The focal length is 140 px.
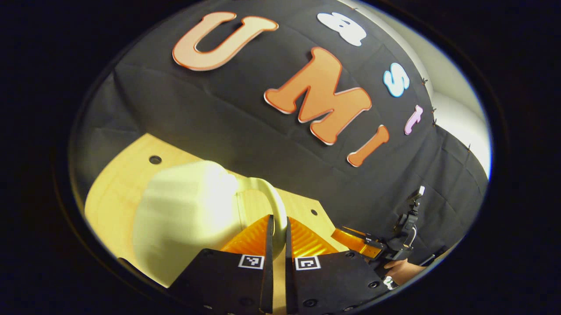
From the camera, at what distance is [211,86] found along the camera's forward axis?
36.3 centimetres

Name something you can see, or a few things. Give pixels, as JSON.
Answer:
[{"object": "looped handle", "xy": [274, 206]}]

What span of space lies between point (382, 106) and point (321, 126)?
301 mm

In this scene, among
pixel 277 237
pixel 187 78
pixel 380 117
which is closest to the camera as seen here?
pixel 277 237

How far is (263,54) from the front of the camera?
322 millimetres

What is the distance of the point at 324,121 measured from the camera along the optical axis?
0.479 metres

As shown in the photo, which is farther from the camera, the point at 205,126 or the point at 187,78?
the point at 205,126

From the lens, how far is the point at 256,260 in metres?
0.066

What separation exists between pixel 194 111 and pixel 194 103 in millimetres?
34

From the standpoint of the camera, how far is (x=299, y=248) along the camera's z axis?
0.289 feet

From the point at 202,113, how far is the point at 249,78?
0.699 feet

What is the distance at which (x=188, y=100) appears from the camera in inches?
14.62

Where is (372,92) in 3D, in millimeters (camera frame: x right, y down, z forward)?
(379, -311, 418)

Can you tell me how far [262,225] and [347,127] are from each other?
503 millimetres

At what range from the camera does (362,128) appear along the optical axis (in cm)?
48.4

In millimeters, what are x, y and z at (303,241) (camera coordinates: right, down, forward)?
(19, 78, 98)

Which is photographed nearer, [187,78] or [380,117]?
[187,78]

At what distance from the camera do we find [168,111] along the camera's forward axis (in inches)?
14.63
